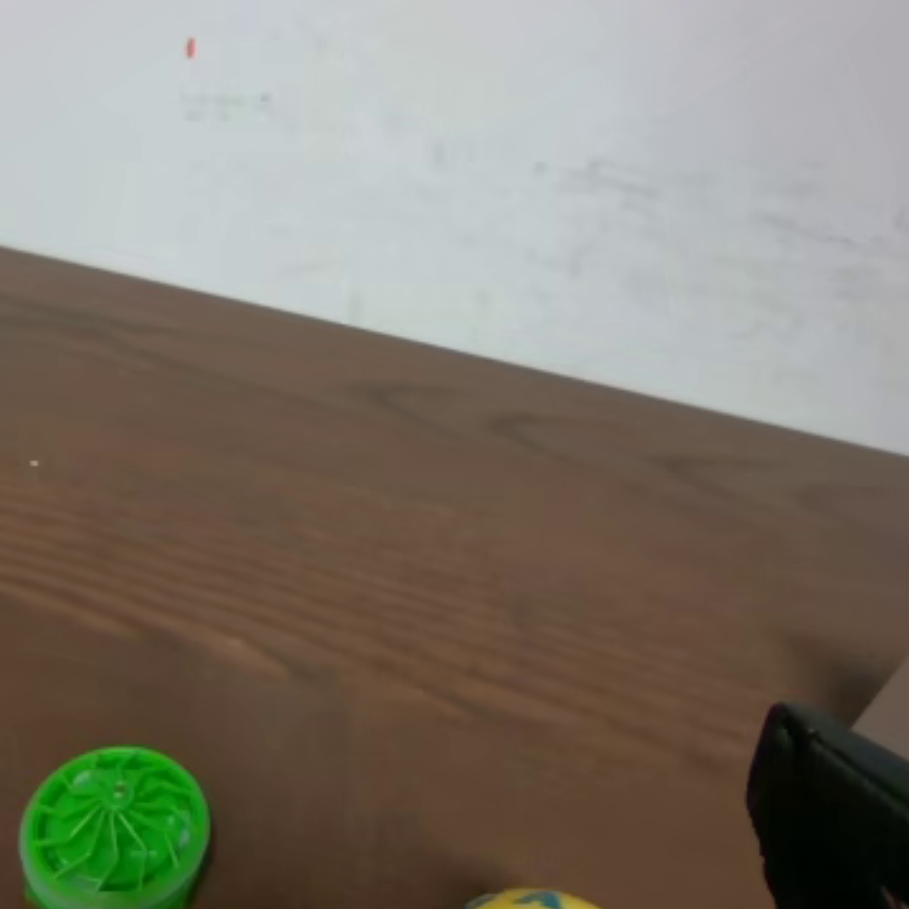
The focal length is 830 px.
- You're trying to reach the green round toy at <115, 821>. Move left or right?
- To grasp the green round toy at <115, 821>, the jaws have to slide left.
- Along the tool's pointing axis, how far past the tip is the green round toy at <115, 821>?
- Along the gripper's pointing direction, the green round toy at <115, 821> lies ahead of the fingertips by 9.1 cm.
